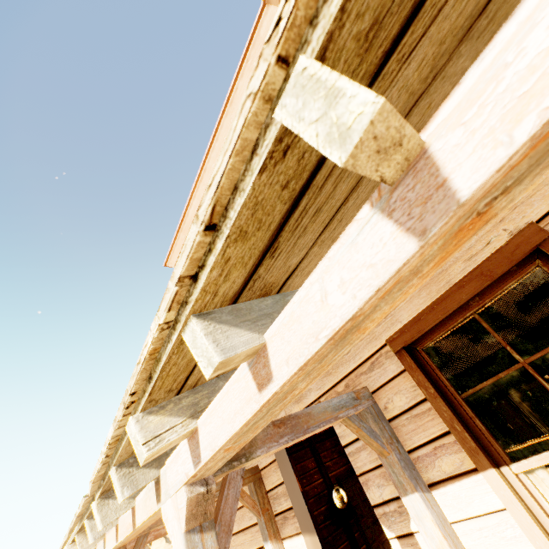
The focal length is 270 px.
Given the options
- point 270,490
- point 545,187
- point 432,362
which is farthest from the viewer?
point 270,490

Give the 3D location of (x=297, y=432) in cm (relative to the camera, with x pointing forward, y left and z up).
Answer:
(204, -17, -118)

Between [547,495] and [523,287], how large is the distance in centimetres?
144

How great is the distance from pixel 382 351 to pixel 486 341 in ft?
2.76

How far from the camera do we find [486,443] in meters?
2.04

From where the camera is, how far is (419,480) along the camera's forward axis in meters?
2.29

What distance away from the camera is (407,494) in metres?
2.25

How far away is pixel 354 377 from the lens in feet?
9.57

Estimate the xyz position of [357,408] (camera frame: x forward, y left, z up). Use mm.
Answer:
(2514, -758, -1229)

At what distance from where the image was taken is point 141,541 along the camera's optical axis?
298 cm

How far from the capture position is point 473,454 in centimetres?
204

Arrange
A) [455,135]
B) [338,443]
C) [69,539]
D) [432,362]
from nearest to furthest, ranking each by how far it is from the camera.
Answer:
1. [455,135]
2. [432,362]
3. [69,539]
4. [338,443]

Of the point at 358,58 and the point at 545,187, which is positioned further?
the point at 545,187

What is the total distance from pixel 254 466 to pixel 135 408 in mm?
3612

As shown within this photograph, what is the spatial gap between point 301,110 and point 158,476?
212cm

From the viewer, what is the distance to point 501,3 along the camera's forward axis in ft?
2.16

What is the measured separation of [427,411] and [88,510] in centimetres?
288

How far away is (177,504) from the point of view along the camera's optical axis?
142 centimetres

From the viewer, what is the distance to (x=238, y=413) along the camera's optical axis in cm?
103

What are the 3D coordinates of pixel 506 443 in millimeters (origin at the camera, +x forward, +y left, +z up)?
(6793, -5742, -4171)

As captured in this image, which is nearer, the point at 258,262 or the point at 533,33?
the point at 533,33

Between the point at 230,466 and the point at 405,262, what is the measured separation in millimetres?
1704
